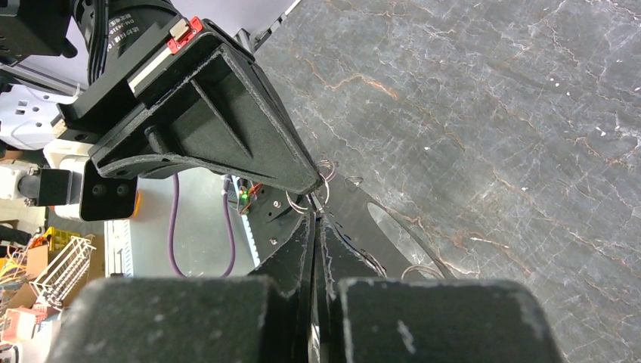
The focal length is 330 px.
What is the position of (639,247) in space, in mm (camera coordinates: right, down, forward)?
(245, 50, 249)

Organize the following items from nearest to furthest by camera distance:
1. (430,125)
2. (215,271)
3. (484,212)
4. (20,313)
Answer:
(484,212)
(430,125)
(215,271)
(20,313)

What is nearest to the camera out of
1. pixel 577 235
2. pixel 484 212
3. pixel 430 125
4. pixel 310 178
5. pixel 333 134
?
pixel 310 178

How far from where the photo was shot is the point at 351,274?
0.261ft

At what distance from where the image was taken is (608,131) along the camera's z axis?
27.5cm

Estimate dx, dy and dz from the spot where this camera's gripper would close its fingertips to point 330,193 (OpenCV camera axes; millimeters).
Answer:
(17, -3, 283)

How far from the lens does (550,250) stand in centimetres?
28.0

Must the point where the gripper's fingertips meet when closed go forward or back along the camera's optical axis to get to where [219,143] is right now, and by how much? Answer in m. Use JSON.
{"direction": "forward", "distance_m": 0.023}

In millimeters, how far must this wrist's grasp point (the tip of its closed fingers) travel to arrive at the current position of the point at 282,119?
54

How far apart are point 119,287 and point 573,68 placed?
1.276ft

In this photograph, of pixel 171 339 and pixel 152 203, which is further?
pixel 152 203

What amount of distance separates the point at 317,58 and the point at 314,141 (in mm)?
139

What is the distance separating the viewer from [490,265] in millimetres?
305

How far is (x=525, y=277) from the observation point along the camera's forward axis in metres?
0.286

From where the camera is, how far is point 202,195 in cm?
59.9

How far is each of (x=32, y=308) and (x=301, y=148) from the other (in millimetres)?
3205

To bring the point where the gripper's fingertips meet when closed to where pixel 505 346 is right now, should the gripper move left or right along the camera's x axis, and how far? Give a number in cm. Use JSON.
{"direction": "right", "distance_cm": 1.8}

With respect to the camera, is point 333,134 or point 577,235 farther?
point 333,134

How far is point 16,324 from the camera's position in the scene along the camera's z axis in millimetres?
2260

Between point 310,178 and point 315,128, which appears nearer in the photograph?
point 310,178

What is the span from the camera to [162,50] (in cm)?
15.5

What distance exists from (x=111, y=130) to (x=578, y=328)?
1.180 feet

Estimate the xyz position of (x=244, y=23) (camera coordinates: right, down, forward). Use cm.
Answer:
(-14.9, -31.9, 65.2)

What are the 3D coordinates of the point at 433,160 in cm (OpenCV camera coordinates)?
(12.6, -2.4, 36.0)

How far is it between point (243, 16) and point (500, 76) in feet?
1.644

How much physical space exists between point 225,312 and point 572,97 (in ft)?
1.212

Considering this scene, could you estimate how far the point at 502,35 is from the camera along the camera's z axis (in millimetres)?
347
